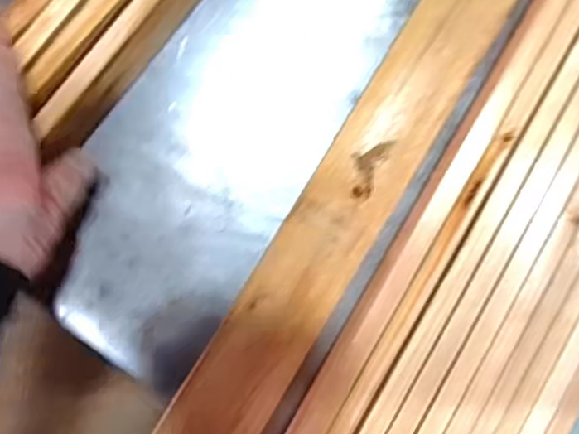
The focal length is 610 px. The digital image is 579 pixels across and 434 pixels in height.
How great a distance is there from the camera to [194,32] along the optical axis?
16.28 inches

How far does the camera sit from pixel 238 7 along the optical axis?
16.46 inches

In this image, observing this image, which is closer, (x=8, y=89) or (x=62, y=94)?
(x=8, y=89)

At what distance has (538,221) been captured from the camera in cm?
37.5

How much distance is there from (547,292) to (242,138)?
22.8 cm

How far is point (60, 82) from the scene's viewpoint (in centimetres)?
35.8

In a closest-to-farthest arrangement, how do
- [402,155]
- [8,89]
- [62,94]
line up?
1. [8,89]
2. [62,94]
3. [402,155]

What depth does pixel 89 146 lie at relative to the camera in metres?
0.414

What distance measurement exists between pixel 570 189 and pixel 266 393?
239mm

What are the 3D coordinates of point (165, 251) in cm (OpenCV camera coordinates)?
(-8.1, 2.2, 42.8)

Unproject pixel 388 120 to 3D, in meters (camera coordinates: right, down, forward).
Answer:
(0.068, -0.066, 0.411)

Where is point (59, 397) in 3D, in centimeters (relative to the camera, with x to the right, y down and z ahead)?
(-41.2, 32.3, 121.5)

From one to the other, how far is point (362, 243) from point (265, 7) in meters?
0.177

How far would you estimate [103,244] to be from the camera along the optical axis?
425 mm

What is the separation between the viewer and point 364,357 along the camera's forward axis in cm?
37.9

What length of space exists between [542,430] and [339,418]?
0.130 m

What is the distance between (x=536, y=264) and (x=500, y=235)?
0.030 m

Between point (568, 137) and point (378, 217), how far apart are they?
13.6 cm

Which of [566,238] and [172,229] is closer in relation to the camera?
[566,238]

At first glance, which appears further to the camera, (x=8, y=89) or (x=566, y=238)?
(x=566, y=238)

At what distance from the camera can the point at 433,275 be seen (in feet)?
1.236

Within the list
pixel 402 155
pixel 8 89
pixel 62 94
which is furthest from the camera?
pixel 402 155

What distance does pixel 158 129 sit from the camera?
1.365 ft
